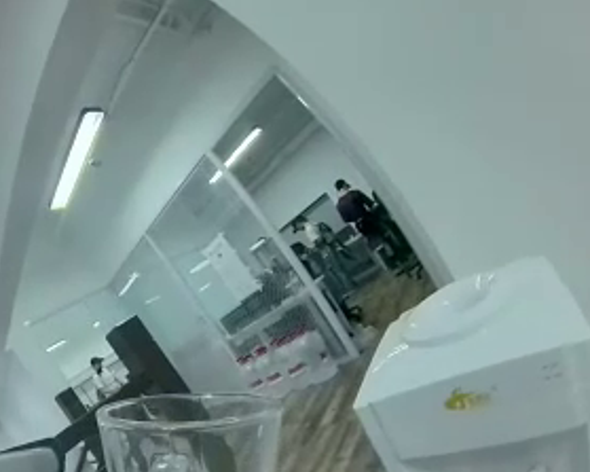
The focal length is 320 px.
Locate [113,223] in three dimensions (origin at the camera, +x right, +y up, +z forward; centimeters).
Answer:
(-206.7, 26.4, 348.8)

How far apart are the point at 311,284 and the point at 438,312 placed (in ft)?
7.91

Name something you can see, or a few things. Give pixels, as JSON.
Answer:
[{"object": "cup", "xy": [187, 445]}]

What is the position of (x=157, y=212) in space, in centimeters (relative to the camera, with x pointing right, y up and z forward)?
(-138.9, 30.4, 327.6)

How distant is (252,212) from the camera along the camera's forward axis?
2.97 meters

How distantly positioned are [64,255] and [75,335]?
1.11 m

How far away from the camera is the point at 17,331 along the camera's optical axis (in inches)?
99.88

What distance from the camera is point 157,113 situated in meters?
3.04

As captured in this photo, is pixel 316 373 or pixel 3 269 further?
pixel 316 373

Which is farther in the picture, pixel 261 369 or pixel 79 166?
pixel 261 369

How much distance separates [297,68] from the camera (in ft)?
8.63

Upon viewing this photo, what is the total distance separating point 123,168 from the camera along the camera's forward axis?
10.730ft

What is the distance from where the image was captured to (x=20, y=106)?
3.321ft

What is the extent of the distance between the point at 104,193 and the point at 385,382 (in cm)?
379.9

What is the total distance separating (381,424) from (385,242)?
401.6 cm

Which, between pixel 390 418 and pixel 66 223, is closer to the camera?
pixel 390 418

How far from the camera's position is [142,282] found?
11.863 feet

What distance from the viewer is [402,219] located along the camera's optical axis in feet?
8.46
